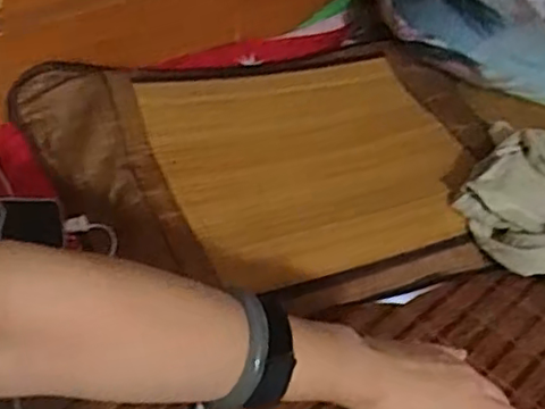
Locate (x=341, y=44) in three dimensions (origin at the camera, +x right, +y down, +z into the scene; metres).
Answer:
(0.101, -0.239, 1.085)

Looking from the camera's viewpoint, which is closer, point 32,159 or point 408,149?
point 32,159

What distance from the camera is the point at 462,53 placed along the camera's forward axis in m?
1.023

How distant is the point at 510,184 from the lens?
86.5 cm

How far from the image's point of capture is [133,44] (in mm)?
908

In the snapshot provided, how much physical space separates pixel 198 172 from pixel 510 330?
0.394 metres

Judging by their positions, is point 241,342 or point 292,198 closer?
point 241,342

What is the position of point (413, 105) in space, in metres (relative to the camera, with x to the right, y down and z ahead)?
(0.193, -0.137, 1.003)

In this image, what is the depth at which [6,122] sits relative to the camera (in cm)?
82.2

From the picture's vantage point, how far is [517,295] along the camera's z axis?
855 mm

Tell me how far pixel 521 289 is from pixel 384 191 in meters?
0.196

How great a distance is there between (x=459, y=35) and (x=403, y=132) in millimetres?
166

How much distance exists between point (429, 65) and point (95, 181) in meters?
0.513

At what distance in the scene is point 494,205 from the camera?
85.7 centimetres

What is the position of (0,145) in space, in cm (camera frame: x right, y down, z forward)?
(-30.9, -6.7, 80.5)

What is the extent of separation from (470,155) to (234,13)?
1.229 ft

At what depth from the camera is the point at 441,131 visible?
3.195ft

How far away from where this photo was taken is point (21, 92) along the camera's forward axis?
82.8 cm

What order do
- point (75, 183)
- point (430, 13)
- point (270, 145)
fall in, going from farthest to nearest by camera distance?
point (430, 13) > point (270, 145) > point (75, 183)

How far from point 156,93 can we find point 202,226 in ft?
0.633

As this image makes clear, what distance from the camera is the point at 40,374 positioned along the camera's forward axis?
0.326 meters

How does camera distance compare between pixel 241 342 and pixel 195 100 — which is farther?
pixel 195 100

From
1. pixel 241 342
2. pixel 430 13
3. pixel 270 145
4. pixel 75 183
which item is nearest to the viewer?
pixel 241 342
